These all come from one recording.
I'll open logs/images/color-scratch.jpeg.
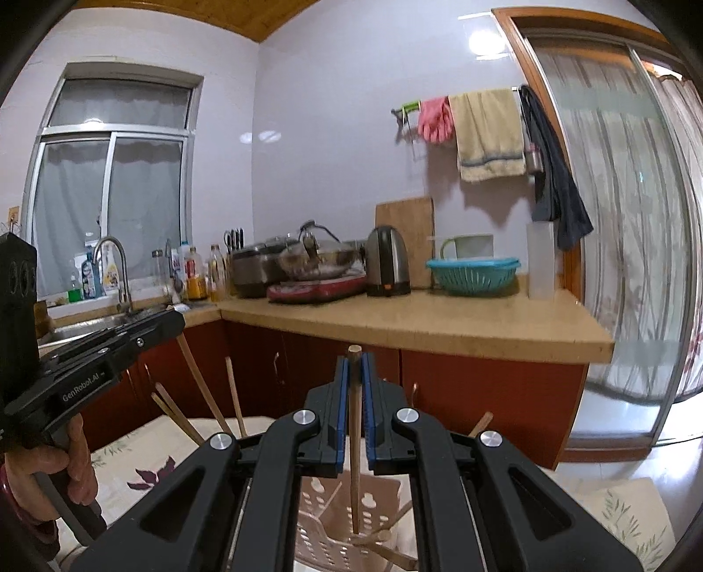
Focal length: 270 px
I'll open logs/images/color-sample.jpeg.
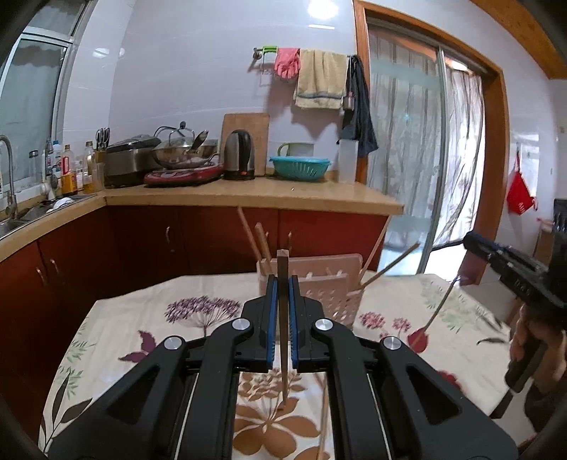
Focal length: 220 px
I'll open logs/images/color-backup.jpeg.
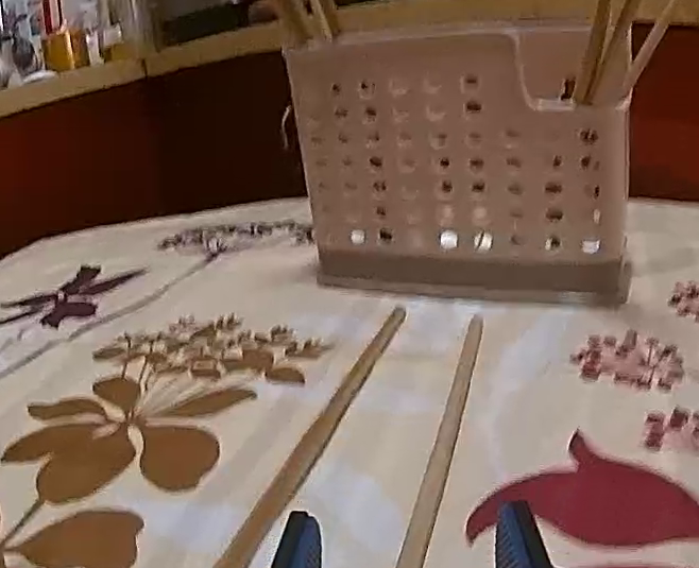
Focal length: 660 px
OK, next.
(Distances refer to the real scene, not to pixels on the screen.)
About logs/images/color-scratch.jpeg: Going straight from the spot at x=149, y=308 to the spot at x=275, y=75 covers 173.0 centimeters.
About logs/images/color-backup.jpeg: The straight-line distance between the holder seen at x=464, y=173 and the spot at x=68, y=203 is 84.0 centimeters.
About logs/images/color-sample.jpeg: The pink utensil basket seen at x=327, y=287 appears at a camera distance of 32.7 centimeters.
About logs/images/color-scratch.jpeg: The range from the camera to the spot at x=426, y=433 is 6.9 centimeters.
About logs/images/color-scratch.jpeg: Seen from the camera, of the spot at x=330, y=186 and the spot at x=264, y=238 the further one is the spot at x=264, y=238.
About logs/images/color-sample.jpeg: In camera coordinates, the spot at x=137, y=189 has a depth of 75.5 centimeters.
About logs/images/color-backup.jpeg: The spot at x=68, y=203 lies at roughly 98.8 centimeters from the camera.
